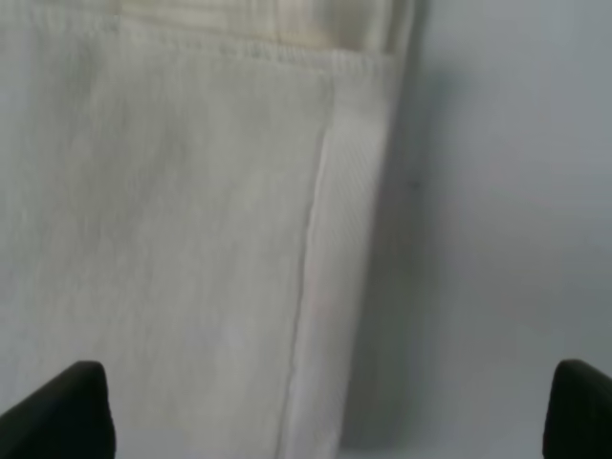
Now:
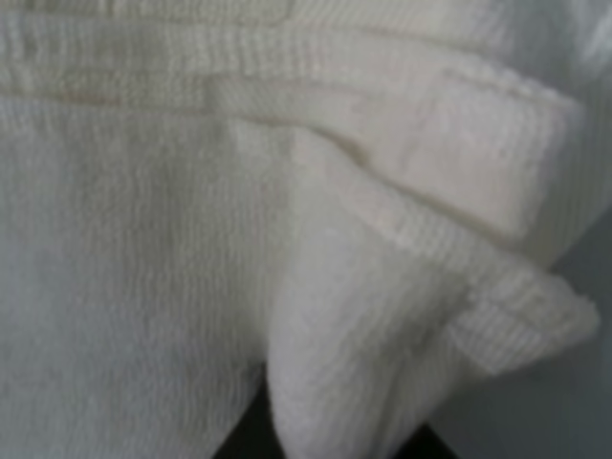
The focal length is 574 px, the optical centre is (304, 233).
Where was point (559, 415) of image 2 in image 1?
[379, 218]
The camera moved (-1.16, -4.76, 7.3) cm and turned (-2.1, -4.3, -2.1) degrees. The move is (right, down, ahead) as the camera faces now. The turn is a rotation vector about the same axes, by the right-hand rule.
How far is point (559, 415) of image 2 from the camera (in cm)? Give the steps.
Same point in image 1: (379, 218)
Lens distortion: small
Without the rotation = (379, 218) rotated by (2.1, 4.3, 2.1) degrees = (424, 200)
Shift in y = 200 - 415 = -215 px
Pixels from centre = 200 - 233 = -33 px
Depth = (focal length × move down - pixels from centre × move ahead) / shift = (574 × (-4.76) - (-33) × 7.3) / (-215) = (-2732.24 - (-240.9)) / (-215) = -2491.34 / (-215) = 11.6 cm
